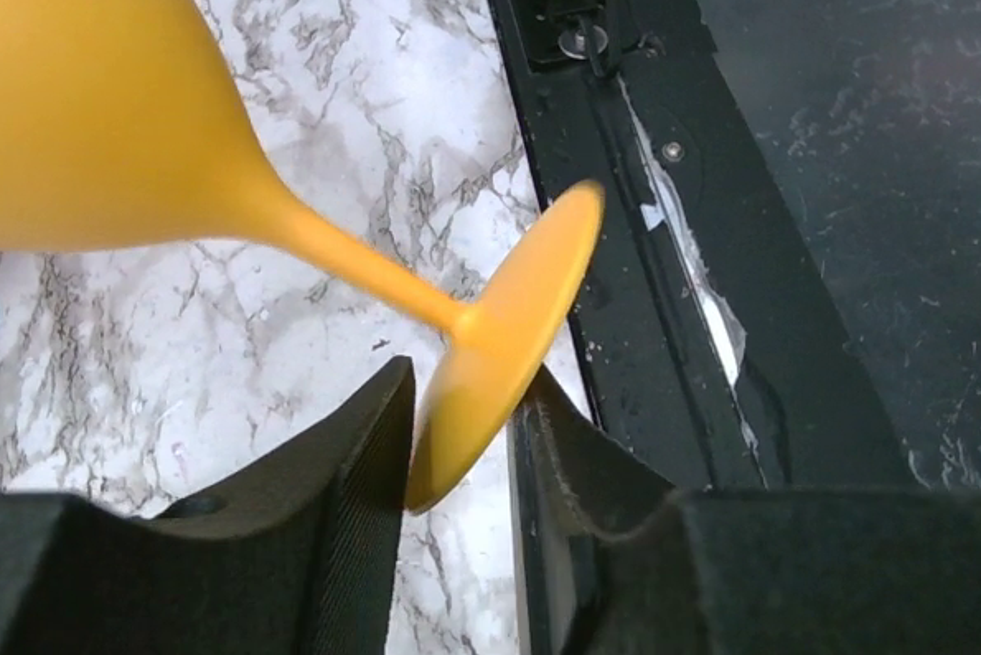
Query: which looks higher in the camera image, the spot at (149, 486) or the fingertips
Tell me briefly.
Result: The fingertips are higher in the camera image.
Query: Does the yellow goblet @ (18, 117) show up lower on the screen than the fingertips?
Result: No.
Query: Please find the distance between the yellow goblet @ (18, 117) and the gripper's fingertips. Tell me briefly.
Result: About 8.9 centimetres straight-line.
